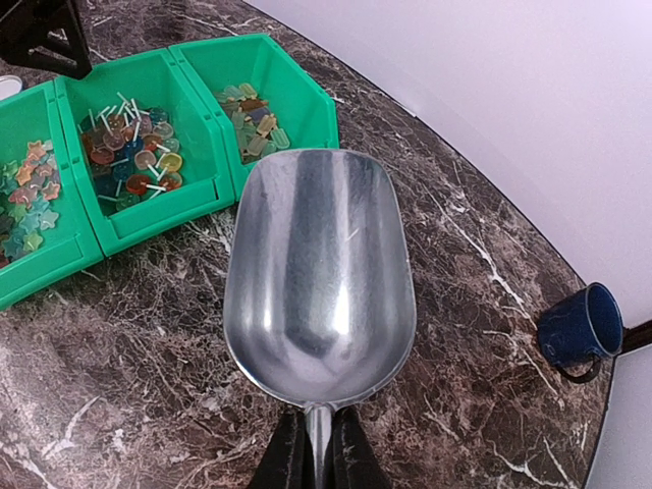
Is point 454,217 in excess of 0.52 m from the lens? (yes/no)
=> no
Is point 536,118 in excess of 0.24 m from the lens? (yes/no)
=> yes
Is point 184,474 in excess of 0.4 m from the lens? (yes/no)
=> no
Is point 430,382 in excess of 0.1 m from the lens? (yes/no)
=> yes
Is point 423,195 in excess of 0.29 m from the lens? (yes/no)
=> yes
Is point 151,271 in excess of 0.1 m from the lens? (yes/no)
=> yes
